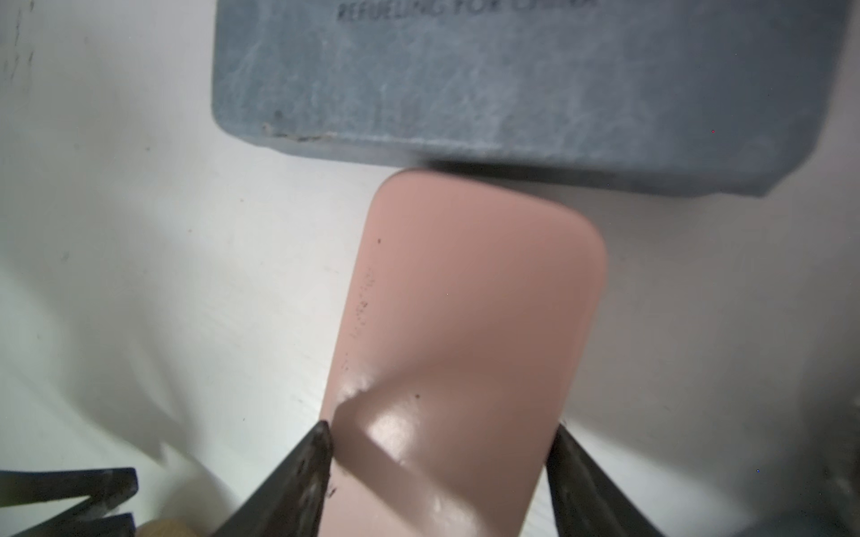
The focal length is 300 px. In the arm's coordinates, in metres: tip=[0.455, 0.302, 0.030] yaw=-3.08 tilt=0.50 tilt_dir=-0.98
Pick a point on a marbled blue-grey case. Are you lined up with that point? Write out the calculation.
Marbled blue-grey case: pixel (512, 84)
Going straight down, the gripper lands at: (431, 438)
Error right in the picture ≈ 0.023 m
Error up in the picture ≈ 0.092 m
Picture right, in the arm's axes = (cos(yaw), sin(yaw)) = (cos(-3.08), sin(-3.08)) = (-0.998, -0.062)
Picture up, in the arm's axes = (-sin(yaw), cos(yaw)) = (0.062, -0.998)
Move = error right * picture right + error up * picture up = 0.023 * (-0.998, -0.062) + 0.092 * (0.062, -0.998) = (-0.017, -0.093) m
Goal = tip + move = (0.455, 0.302) + (-0.017, -0.093) = (0.438, 0.209) m
Length of the move = sqrt((-0.017)^2 + (-0.093)^2) = 0.095 m
Lined up (within 0.02 m)? 0.095 >= 0.02, so no
